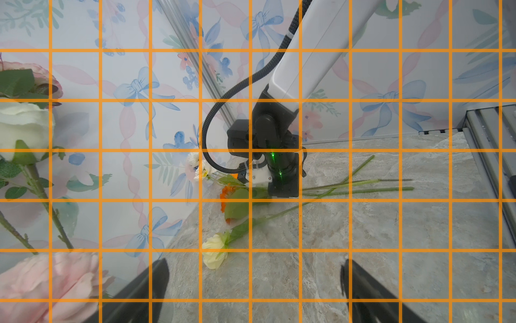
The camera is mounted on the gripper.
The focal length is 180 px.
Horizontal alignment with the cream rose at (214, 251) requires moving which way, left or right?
left
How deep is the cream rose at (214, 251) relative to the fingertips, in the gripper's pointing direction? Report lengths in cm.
around 24.3 centimetres
